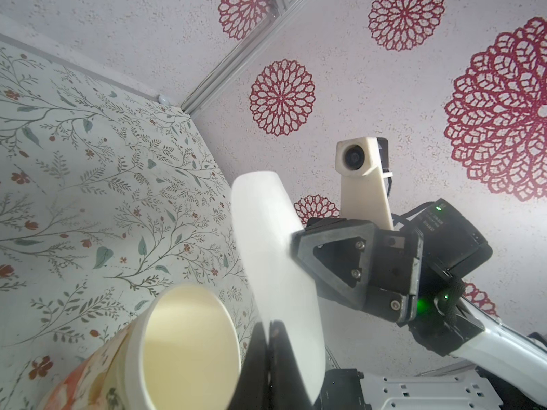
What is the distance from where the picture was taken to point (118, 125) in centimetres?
45.0

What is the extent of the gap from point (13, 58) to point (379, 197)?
1.757ft

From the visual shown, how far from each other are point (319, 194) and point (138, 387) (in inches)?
24.81

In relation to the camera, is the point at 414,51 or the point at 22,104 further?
the point at 414,51

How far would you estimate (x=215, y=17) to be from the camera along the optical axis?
0.562m

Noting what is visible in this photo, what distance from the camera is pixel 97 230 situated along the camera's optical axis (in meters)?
0.319

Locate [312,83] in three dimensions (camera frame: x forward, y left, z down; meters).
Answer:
(0.678, -0.115, -0.339)

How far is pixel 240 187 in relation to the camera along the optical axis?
0.127 m

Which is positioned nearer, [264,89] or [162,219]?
[162,219]

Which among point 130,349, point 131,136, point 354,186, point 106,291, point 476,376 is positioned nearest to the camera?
point 130,349

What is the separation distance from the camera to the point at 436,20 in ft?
1.868

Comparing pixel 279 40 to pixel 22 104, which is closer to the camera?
pixel 22 104

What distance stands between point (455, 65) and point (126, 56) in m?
0.786

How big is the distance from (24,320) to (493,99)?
0.899 meters

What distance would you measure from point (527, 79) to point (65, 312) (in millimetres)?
932

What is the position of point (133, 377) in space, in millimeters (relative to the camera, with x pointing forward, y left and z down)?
(128, 77, 89)

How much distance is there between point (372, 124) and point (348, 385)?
578 millimetres

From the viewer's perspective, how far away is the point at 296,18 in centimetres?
67.2

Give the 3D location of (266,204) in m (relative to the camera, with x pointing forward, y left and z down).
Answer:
(0.137, 0.005, -0.001)

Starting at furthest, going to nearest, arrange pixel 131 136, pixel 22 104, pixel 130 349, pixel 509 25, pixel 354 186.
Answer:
pixel 509 25 → pixel 131 136 → pixel 22 104 → pixel 354 186 → pixel 130 349

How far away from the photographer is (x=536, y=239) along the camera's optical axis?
1.783 ft

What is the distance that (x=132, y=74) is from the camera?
55.9cm

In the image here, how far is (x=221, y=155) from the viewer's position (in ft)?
2.572
